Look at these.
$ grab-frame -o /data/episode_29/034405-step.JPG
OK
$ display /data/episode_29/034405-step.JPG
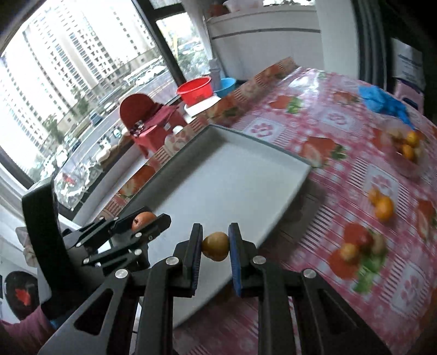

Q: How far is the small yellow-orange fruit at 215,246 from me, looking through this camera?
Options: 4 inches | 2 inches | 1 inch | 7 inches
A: 4 inches
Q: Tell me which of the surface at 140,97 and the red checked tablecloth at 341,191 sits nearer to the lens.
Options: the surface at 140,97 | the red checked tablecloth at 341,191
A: the red checked tablecloth at 341,191
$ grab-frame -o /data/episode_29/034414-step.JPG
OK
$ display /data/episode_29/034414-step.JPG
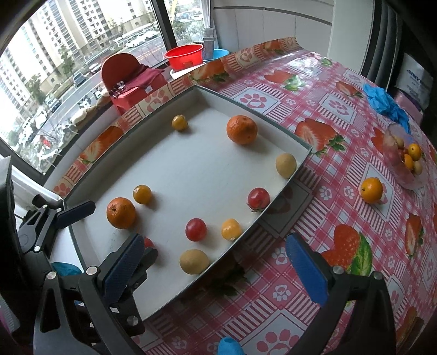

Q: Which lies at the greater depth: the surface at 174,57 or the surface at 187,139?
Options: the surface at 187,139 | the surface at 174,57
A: the surface at 174,57
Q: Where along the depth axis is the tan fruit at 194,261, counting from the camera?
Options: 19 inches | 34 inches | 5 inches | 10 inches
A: 5 inches
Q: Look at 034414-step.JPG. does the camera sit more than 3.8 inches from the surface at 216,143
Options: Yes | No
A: Yes
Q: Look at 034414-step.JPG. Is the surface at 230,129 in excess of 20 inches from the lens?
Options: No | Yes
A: No
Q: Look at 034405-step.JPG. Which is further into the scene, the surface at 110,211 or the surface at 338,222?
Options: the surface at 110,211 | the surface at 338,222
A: the surface at 110,211
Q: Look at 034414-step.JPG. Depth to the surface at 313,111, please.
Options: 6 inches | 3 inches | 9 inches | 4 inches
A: 9 inches
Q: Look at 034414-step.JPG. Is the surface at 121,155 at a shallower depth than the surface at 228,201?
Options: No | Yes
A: No
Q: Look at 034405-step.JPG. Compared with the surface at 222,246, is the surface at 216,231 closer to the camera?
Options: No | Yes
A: No
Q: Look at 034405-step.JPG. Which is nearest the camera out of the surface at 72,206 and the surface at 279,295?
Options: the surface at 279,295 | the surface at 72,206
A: the surface at 279,295
